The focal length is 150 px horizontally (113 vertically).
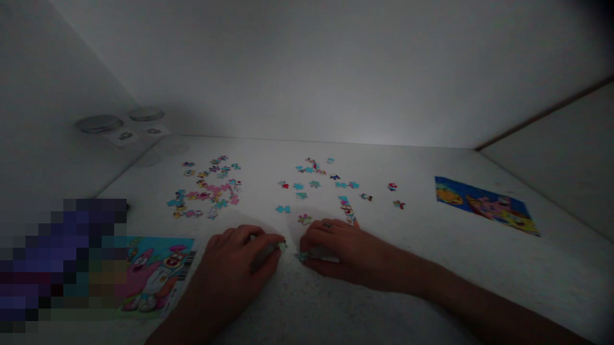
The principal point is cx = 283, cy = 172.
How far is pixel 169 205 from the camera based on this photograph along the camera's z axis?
0.856 feet

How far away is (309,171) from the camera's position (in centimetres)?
34.1

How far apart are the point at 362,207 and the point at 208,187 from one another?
0.297 metres

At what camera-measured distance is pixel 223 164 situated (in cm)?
34.2

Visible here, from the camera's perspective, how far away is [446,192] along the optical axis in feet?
1.041

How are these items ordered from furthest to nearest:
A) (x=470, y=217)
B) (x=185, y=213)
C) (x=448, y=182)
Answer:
(x=448, y=182) > (x=470, y=217) > (x=185, y=213)

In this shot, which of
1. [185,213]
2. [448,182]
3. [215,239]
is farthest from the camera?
[448,182]

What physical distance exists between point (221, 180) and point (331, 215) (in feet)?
0.752

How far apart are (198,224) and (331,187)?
0.839 ft

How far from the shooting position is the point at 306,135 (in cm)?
40.0

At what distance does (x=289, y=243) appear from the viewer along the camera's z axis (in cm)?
22.6

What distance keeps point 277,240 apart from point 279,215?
2.08 inches

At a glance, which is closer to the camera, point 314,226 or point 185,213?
point 314,226

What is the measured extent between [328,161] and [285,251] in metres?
0.262

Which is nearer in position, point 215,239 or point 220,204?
point 215,239

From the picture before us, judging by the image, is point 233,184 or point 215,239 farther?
point 233,184

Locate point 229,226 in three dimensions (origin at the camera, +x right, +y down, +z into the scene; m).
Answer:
(-0.087, 0.117, 0.243)

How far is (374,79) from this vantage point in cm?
37.0

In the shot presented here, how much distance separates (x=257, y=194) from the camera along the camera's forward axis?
28.7 centimetres

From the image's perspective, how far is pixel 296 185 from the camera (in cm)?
30.8

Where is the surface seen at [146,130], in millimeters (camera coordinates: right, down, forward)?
(-253, -102, 276)

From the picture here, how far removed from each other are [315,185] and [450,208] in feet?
0.866

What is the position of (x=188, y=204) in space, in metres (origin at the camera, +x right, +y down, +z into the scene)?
(-0.167, 0.075, 0.264)
